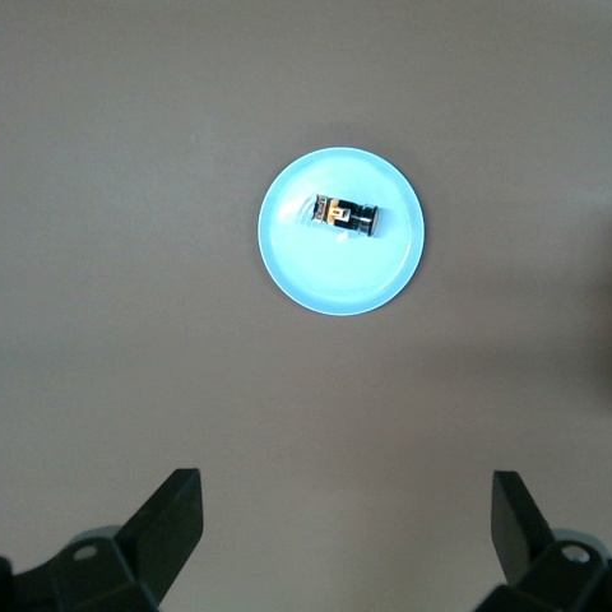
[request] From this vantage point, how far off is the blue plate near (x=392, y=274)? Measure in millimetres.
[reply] Roughly 568 millimetres from the viewpoint.
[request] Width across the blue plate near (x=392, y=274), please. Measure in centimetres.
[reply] About 18.5 centimetres across.
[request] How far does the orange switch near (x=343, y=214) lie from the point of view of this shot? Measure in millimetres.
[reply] Its depth is about 528 millimetres.
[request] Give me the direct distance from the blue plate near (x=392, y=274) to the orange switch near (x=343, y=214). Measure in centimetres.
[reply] Close to 9.0 centimetres.
